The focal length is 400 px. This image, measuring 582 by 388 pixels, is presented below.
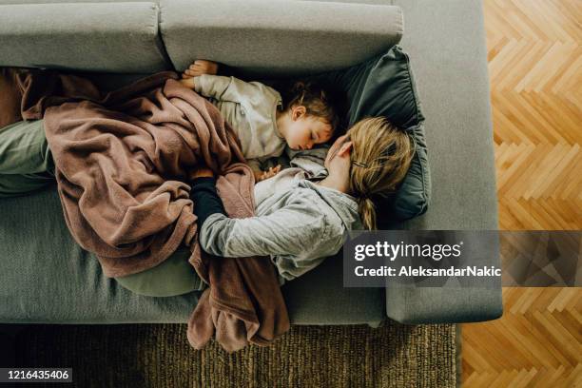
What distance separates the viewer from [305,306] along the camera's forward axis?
1160mm

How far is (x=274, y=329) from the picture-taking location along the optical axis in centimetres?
113

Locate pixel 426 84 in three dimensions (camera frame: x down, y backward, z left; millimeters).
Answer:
(-313, -1142, -386)

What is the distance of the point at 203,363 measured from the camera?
1.43m

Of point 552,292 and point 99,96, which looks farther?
point 552,292

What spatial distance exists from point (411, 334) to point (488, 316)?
1.51 ft

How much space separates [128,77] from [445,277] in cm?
107

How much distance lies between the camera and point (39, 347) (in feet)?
4.62

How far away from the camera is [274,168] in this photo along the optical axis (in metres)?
1.21

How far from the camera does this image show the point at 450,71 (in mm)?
1145

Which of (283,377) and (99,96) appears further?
(283,377)

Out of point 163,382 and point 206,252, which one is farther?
point 163,382

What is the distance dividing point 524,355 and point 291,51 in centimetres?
144

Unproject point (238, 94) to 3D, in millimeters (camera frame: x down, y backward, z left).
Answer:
(-286, -1154, 152)

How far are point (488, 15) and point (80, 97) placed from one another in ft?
5.14

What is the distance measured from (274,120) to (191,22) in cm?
34

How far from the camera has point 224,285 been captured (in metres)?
1.06

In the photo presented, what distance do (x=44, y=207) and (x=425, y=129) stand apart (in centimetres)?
109

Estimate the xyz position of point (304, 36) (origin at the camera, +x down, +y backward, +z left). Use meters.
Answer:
(-0.40, -1.03, -0.04)

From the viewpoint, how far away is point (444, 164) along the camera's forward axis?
111 cm

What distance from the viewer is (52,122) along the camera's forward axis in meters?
1.05
